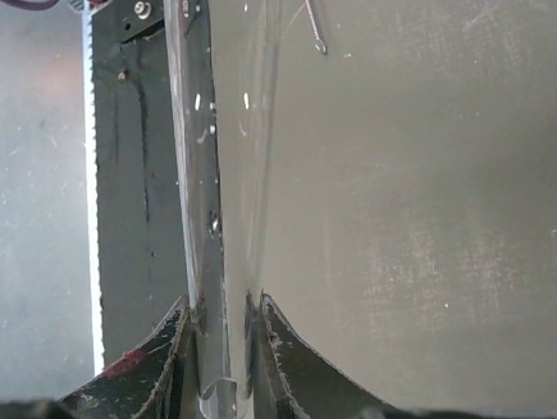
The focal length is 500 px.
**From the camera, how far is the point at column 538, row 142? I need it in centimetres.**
24.6

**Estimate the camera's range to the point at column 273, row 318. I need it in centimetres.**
12.0

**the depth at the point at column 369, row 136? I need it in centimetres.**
29.0

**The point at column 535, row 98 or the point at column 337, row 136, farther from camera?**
point at column 337, row 136

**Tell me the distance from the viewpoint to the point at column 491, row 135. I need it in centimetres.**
25.8

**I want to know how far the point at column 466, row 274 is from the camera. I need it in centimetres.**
25.2

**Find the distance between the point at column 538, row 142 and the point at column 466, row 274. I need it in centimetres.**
7.0

